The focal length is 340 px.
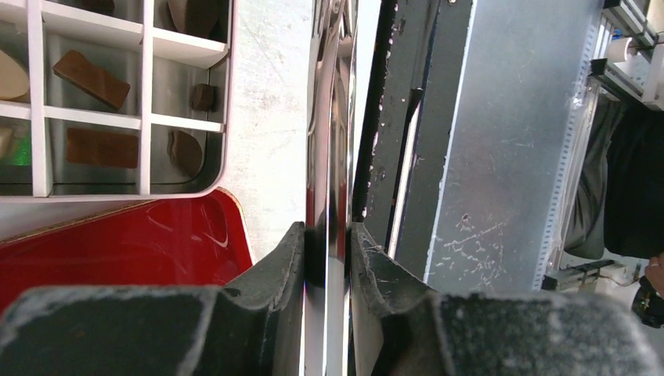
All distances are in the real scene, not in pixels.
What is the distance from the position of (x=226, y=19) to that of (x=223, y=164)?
0.089 m

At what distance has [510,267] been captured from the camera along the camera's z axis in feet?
1.902

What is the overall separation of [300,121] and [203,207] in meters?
0.111

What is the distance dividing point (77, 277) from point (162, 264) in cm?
5.1

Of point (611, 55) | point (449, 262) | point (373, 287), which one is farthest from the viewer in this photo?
point (611, 55)

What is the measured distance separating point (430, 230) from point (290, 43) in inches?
11.00

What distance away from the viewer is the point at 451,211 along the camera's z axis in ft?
1.477

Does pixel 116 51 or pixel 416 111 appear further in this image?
pixel 416 111

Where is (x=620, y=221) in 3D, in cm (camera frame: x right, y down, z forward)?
(72.4, 8.2, 84.2)

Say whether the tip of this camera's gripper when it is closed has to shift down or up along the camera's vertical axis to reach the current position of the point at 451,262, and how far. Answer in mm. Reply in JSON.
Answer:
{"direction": "down", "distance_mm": 85}

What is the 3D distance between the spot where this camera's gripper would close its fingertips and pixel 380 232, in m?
0.242

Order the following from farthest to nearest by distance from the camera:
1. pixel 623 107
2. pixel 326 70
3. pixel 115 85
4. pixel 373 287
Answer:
1. pixel 623 107
2. pixel 115 85
3. pixel 326 70
4. pixel 373 287

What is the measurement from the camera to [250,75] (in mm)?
268

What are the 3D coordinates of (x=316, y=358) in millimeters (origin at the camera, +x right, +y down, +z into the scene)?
(-6, 59, 116)

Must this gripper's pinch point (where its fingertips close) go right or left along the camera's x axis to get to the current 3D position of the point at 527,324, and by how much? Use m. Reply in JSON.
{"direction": "right", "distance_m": 0.021}

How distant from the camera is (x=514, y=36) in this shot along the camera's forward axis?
1.529 ft

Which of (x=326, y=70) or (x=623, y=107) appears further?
(x=623, y=107)

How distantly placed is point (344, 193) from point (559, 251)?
75.5cm

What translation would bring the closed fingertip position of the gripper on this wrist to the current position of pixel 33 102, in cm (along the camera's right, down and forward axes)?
(-14.0, -5.9, 0.9)

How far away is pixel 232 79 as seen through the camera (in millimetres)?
210

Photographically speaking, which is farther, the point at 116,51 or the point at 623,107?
the point at 623,107

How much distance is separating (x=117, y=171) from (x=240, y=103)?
10.1 centimetres

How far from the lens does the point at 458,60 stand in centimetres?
40.4

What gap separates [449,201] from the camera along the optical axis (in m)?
0.444

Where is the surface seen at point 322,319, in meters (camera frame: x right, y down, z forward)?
(-0.004, 0.045, 0.116)

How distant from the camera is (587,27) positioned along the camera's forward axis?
59.2 cm

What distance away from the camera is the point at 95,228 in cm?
22.2
